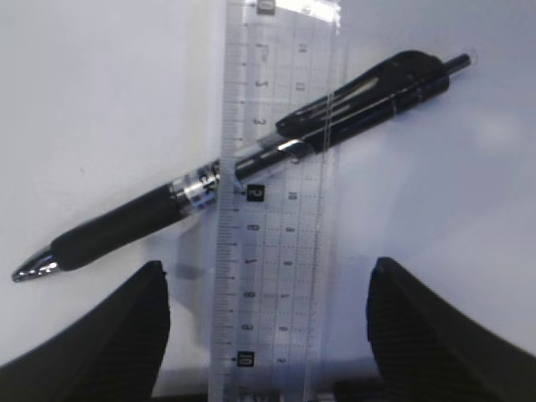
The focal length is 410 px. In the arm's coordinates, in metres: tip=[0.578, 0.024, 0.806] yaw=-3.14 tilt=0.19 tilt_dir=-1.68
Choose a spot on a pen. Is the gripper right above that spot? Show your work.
Pen: at (414, 75)
Going straight down, the gripper lands at: (265, 270)
Error right in the picture ≈ 0.042 m
Error up in the picture ≈ 0.056 m
Picture right, in the arm's axes = (cos(yaw), sin(yaw)) = (cos(-3.14), sin(-3.14)) = (-1.000, -0.002)
Picture up, in the arm's axes = (-sin(yaw), cos(yaw)) = (0.002, -1.000)
Move = error right × picture right + error up × picture up = 0.042 × (-1.000, -0.002) + 0.056 × (0.002, -1.000) = (-0.042, -0.056) m
Target = tip + move = (0.578, 0.024) + (-0.042, -0.056) = (0.536, -0.032) m
Length of the move = √((-0.042)² + (-0.056)²) = 0.070 m
Lined up (within 0.02 m)? 0.070 ≥ 0.02, so no
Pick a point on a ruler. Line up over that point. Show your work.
Ruler: at (283, 63)
Going straight down, the gripper lands at: (265, 270)
Error right in the picture ≈ 0.006 m
Error up in the picture ≈ 0.060 m
Picture right, in the arm's axes = (cos(yaw), sin(yaw)) = (cos(-3.14), sin(-3.14)) = (-1.000, -0.002)
Picture up, in the arm's axes = (-sin(yaw), cos(yaw)) = (0.002, -1.000)
Move = error right × picture right + error up × picture up = 0.006 × (-1.000, -0.002) + 0.060 × (0.002, -1.000) = (-0.006, -0.060) m
Target = tip + move = (0.578, 0.024) + (-0.006, -0.060) = (0.572, -0.036) m
Length of the move = √((-0.006)² + (-0.060)²) = 0.060 m
Already lined up (within 0.02 m)? 0.060 ≥ 0.02, so no
